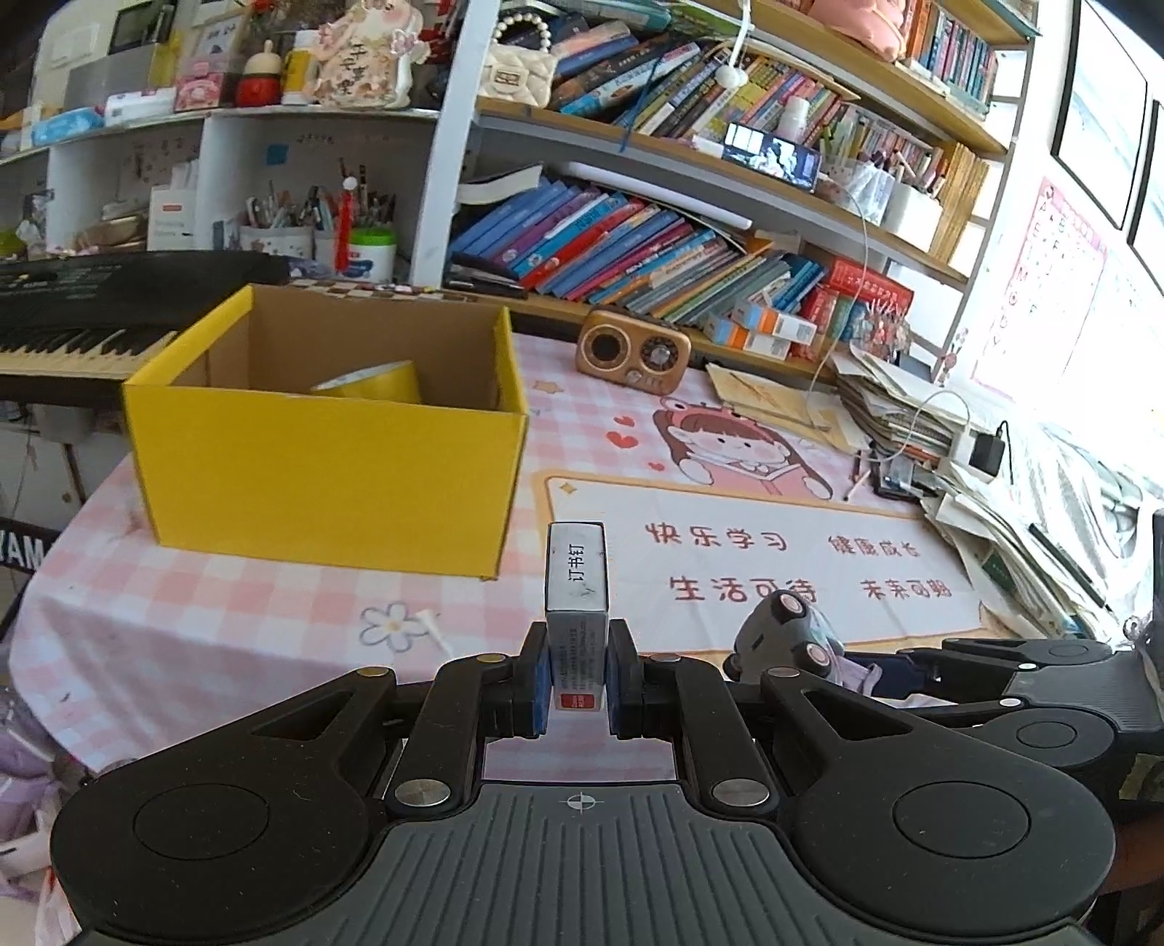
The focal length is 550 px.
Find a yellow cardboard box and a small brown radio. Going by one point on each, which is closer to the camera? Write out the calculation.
Yellow cardboard box: at (327, 479), depth ~ 27.7 cm
Small brown radio: at (635, 351), depth ~ 65.1 cm
Compare the depths: 27.7 < 65.1
Closer to the camera: yellow cardboard box
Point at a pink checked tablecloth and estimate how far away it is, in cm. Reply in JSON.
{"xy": [241, 604], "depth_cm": 27.0}
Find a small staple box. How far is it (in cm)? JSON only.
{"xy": [575, 582], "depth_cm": 11.5}
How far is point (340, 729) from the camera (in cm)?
6.9
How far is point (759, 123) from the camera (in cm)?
67.7
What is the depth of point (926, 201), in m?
0.681
